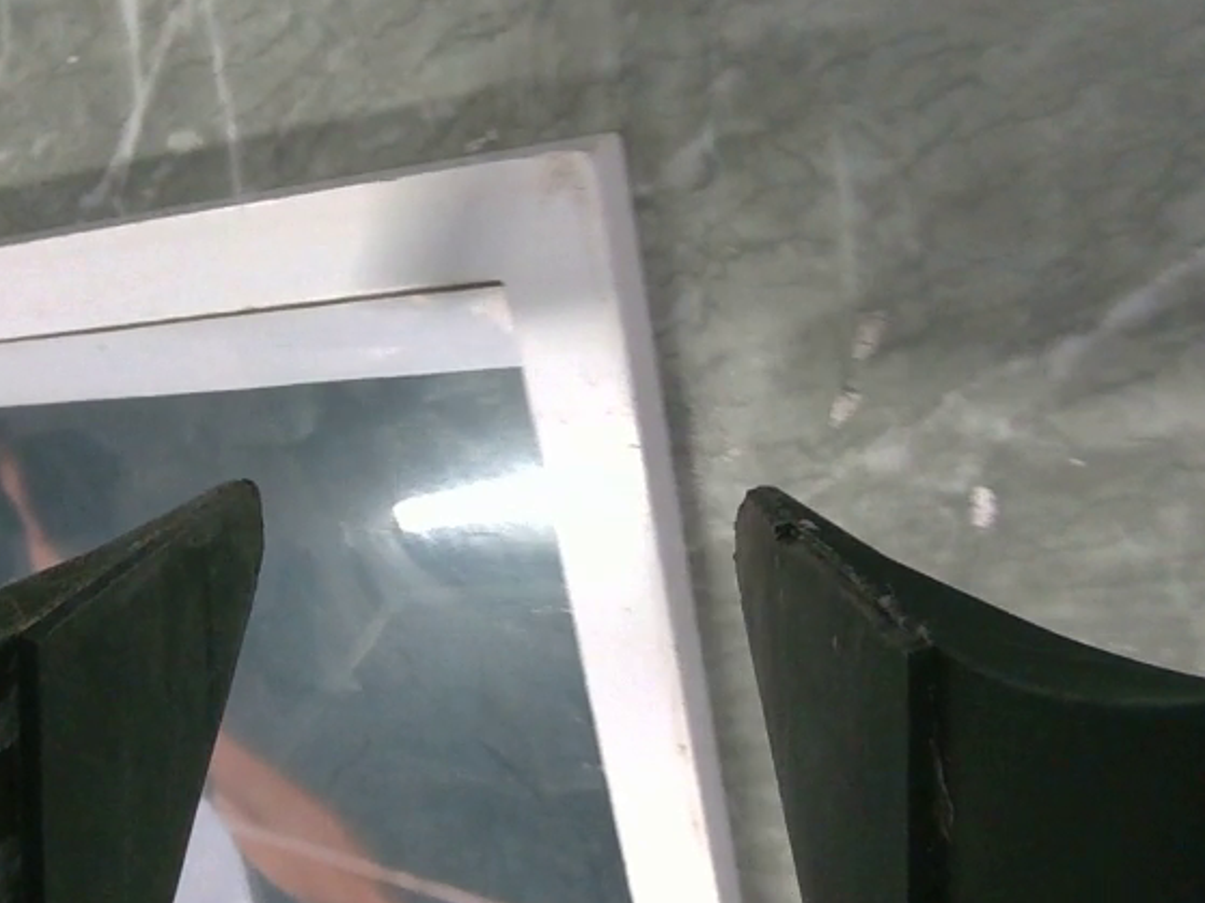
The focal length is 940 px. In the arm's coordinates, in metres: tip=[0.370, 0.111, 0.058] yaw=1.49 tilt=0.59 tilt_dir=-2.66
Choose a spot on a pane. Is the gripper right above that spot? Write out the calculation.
Pane: pixel (406, 763)
Going straight down, the gripper lands at: (557, 433)
Offset right in the image: about -0.046 m
Offset up in the image: about -0.107 m
Image right, in the arm's axes = (cos(yaw), sin(yaw)) = (cos(1.49), sin(1.49)) = (0.081, 0.997)
Image up, in the arm's axes = (-sin(yaw), cos(yaw)) = (-0.997, 0.081)
Move = offset right * image right + offset up * image up = -0.046 * (0.081, 0.997) + (-0.107) * (-0.997, 0.081) = (0.103, -0.055) m
Goal = tip + move = (0.370, 0.111) + (0.103, -0.055) = (0.473, 0.056) m
Distance to move = sqrt(0.103^2 + (-0.055)^2) = 0.117 m
Lined up (within 0.02 m)? 0.117 >= 0.02, so no
